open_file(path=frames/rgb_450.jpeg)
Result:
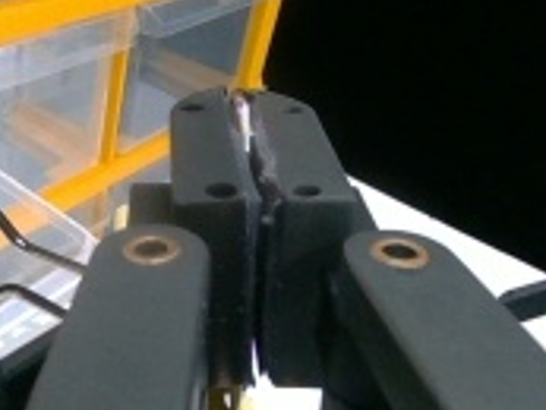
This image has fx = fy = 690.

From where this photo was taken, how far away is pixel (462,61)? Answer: Close to 107.2 centimeters.
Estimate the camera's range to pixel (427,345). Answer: Around 6.8 centimeters.
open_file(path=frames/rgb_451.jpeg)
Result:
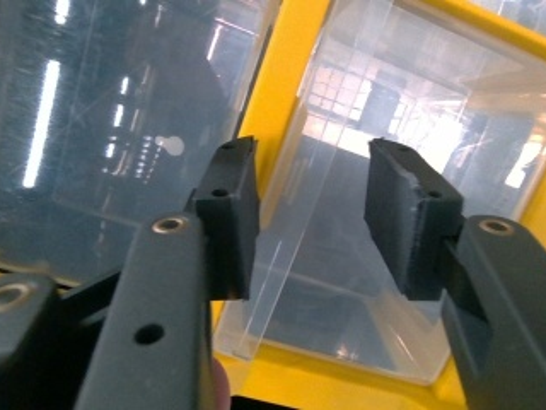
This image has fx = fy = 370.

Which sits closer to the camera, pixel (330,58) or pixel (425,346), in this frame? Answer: Pixel (330,58) is nearer.
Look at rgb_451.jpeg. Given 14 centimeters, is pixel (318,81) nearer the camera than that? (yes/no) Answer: Yes
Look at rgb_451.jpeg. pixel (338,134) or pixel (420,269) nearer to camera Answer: Pixel (420,269) is closer.
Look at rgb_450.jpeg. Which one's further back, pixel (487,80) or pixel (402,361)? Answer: It would be pixel (487,80).
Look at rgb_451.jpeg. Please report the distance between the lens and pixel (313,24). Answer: 9.8 centimeters or so.
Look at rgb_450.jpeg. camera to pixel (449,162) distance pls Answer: I'd estimate 113.9 centimeters.
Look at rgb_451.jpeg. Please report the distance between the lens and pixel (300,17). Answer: 9.8 centimeters from the camera.
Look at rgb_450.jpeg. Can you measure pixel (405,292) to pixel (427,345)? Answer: I get 0.9 centimeters.
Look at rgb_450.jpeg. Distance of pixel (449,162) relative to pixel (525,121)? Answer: I get 12.9 centimeters.
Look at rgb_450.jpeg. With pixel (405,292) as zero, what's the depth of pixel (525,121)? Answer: 99.0 centimeters.
